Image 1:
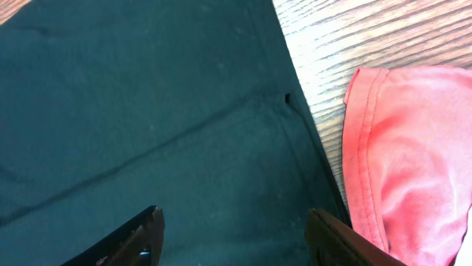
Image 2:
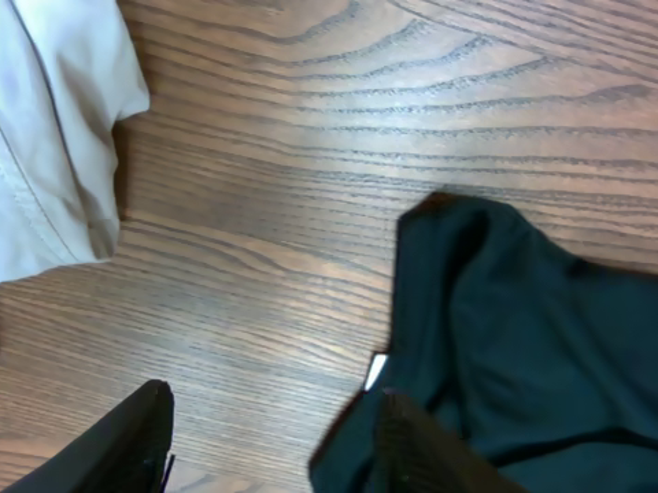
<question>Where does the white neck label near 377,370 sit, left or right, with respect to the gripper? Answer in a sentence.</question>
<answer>Relative to my fingers, the white neck label near 377,370 is on my right.</answer>
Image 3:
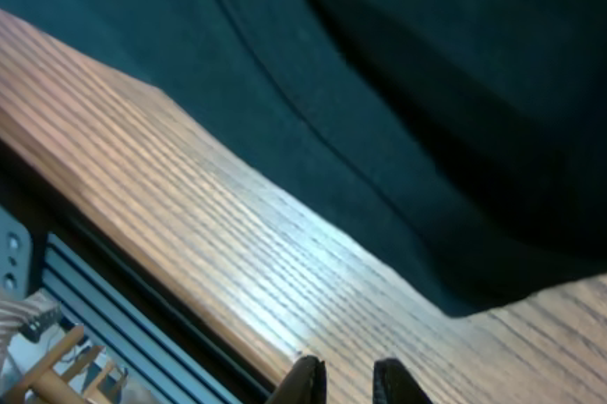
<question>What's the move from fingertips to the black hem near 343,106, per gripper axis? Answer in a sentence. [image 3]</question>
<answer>The fingertips will meet the black hem near 343,106 after a gripper-frame move of 0.1 cm left, 4.4 cm up and 6.8 cm forward.</answer>
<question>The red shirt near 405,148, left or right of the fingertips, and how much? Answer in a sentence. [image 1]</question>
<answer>In the left-right direction, the red shirt near 405,148 is displaced from the claw by 12.3 cm right.</answer>
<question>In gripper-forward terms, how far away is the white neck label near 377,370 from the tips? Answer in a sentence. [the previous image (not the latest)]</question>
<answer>The axial distance from the jaws to the white neck label near 377,370 is 13.0 cm.</answer>
